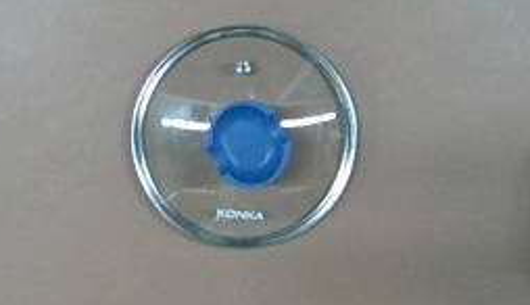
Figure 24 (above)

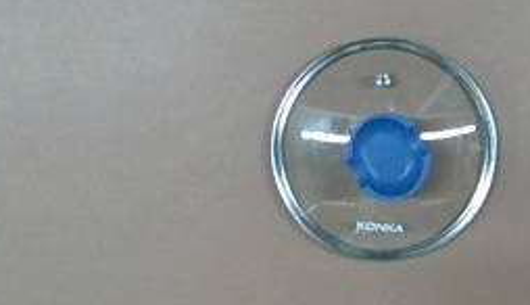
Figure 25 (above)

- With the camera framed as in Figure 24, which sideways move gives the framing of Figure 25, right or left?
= left
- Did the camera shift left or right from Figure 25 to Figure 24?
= right
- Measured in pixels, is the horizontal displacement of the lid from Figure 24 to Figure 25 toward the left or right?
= right
